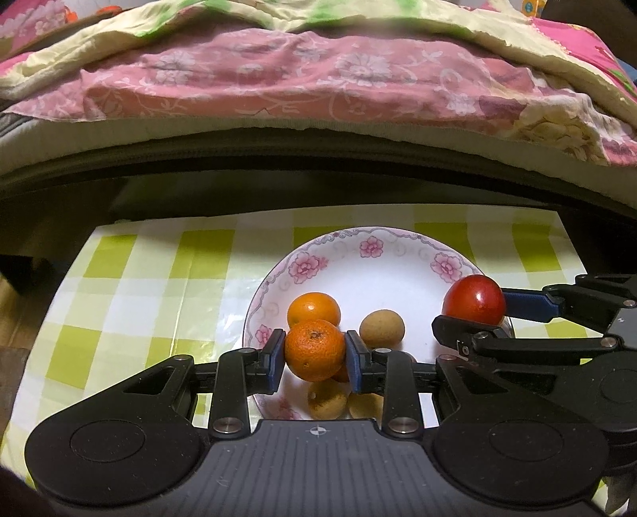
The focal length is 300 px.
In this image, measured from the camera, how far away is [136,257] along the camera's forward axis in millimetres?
251

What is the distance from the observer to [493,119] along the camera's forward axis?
0.178 metres

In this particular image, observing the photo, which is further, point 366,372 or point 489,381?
point 366,372

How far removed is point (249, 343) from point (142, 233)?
191 millimetres

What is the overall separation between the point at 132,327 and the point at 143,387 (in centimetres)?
16.6

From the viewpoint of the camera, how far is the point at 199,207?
281mm

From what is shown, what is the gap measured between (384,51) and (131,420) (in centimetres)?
26.6

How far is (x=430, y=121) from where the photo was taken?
0.190 metres

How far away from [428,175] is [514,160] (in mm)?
91

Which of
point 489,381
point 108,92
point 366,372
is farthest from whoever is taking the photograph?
point 108,92

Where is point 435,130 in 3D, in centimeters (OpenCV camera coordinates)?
(9.6, -11.4, 21.2)

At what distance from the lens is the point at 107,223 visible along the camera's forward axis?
0.293 m

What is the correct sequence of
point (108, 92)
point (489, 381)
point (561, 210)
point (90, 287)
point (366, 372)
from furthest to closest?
point (561, 210), point (90, 287), point (108, 92), point (366, 372), point (489, 381)

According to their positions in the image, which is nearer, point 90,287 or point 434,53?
point 434,53

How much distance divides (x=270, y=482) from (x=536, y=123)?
28.7cm

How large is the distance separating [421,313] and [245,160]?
19.6 centimetres

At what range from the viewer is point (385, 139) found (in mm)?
234

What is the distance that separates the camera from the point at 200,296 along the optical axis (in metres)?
0.228

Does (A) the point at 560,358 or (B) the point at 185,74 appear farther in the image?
(B) the point at 185,74

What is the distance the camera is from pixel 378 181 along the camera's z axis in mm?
252

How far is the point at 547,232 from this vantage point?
25.5 centimetres

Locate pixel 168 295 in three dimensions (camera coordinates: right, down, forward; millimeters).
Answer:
(-126, 22, 228)

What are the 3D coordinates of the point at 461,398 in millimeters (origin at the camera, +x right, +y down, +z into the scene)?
(38, 34, 67)
